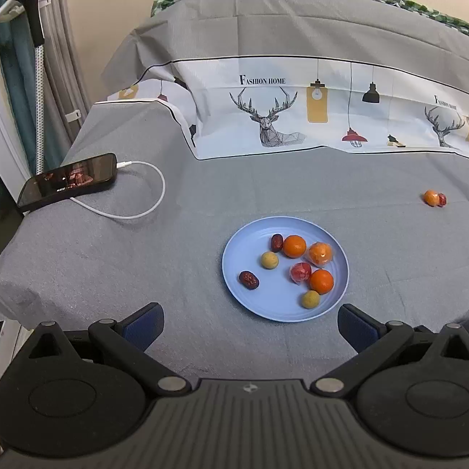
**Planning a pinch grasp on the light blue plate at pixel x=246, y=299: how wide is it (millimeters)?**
approximately 195 millimeters

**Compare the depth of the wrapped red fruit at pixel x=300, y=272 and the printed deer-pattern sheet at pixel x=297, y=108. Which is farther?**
the printed deer-pattern sheet

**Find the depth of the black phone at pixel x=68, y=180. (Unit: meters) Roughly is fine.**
approximately 0.30 meters

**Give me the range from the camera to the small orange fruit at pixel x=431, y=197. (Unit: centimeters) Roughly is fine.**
approximately 52 centimeters

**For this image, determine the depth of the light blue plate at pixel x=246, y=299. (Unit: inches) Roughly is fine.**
approximately 15 inches

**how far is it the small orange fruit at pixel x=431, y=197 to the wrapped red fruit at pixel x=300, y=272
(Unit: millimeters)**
approximately 396 millimeters

